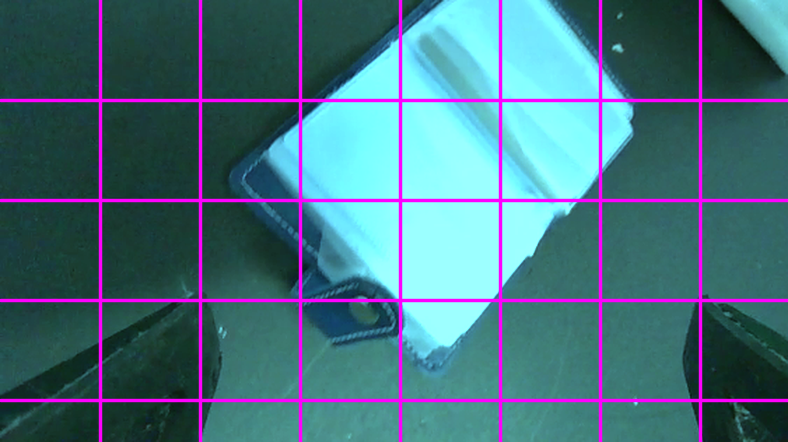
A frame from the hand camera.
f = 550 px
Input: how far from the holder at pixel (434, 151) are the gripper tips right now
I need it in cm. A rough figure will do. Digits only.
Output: 12
